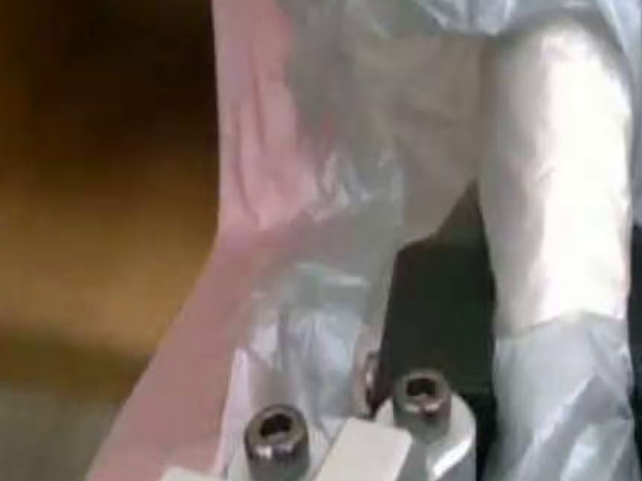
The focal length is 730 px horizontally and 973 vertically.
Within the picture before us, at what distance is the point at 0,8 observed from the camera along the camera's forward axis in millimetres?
520

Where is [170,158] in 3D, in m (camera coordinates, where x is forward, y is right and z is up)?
(0.612, -0.115, 0.049)

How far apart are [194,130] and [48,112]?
10.7 centimetres

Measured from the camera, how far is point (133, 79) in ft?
2.157

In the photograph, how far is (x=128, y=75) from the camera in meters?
0.660

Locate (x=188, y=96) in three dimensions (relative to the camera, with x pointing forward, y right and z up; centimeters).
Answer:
(65.7, -10.9, 9.3)

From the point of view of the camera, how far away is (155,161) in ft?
1.992

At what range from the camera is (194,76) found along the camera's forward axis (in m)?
0.671

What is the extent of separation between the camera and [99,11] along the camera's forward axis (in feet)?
2.281

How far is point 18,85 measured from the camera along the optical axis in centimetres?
56.9

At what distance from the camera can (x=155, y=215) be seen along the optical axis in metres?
0.576

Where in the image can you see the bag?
(562, 174)
